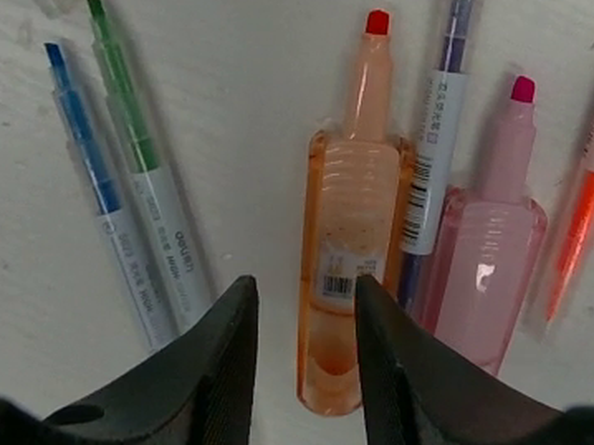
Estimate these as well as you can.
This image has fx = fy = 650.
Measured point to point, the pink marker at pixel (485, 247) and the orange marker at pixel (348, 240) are 36 millimetres apart.
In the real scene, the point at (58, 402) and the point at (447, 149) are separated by 140 millimetres, point to point.
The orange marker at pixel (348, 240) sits 166 millimetres from the camera.
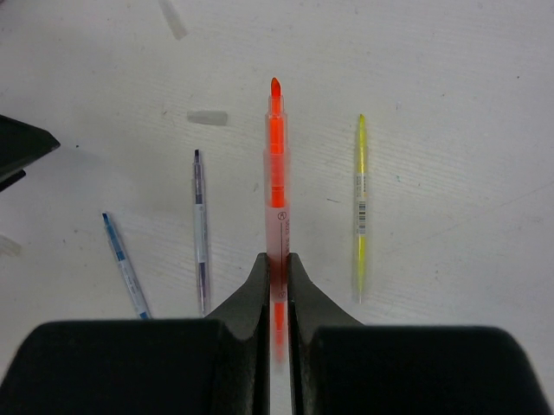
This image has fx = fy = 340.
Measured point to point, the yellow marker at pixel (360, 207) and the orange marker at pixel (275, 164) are 153 millimetres apart.
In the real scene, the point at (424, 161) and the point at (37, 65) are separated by 345 millimetres, point to point.
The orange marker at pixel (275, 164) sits 119 millimetres from the camera.
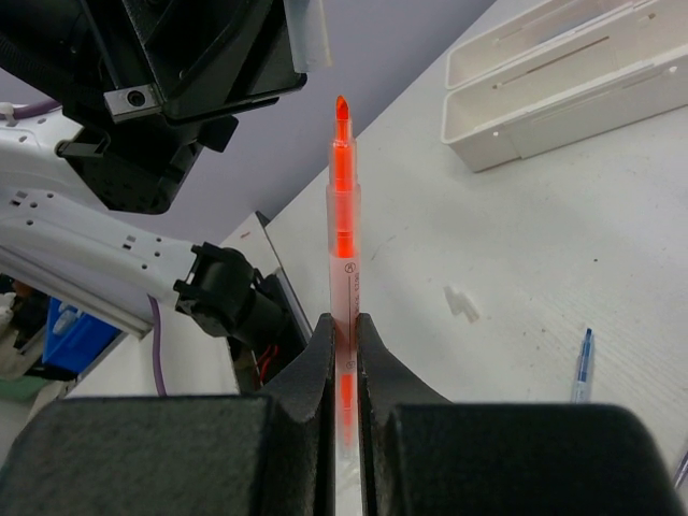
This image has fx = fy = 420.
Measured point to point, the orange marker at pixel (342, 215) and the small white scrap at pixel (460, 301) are 319 millimetres apart.
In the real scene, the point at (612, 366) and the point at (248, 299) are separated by 364 millimetres, point to point.
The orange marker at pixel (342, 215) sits 123 millimetres from the camera.
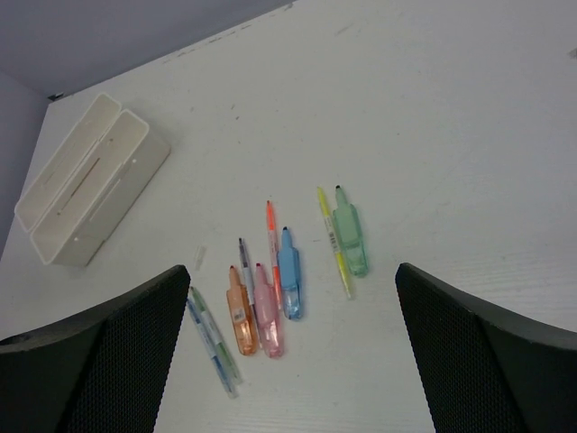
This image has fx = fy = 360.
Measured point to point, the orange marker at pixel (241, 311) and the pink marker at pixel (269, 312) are 38 millimetres apart.
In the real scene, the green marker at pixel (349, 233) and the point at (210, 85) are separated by 384 millimetres, point to point.
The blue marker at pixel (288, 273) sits 416 millimetres from the camera.
